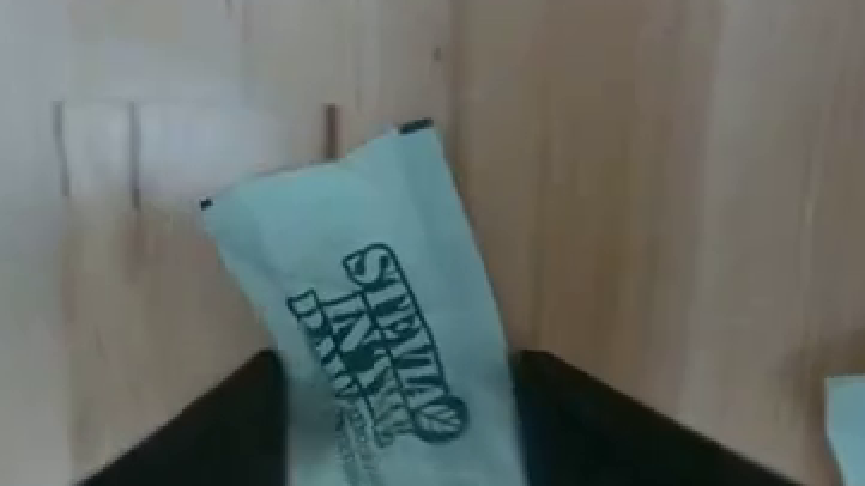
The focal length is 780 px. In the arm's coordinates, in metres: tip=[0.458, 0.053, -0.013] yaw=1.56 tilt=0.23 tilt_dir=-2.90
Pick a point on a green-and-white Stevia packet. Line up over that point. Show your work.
Green-and-white Stevia packet: at (372, 353)
Spot straight below the gripper: (413, 386)
Offset right in the picture ≈ -0.006 m
Offset up in the picture ≈ 0.009 m
Picture right, in the arm's axes = (cos(yaw), sin(yaw)) = (cos(1.56), sin(1.56)) = (0.011, 1.000)
Picture up, in the arm's axes = (-sin(yaw), cos(yaw)) = (-1.000, 0.011)
Move = offset right × picture right + offset up × picture up = -0.006 × (0.011, 1.000) + 0.009 × (-1.000, 0.011) = (-0.009, -0.006) m
Goal = tip + move = (0.458, 0.053) + (-0.009, -0.006) = (0.449, 0.047) m
Distance to move = √((-0.009)² + (-0.006)²) = 0.011 m
Lined up before the move (within 0.02 m)? 0.011 < 0.02, so yes
